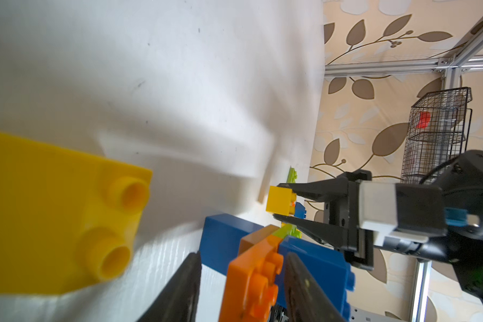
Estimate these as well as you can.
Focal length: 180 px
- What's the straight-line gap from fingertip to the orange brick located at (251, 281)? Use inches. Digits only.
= 0.9
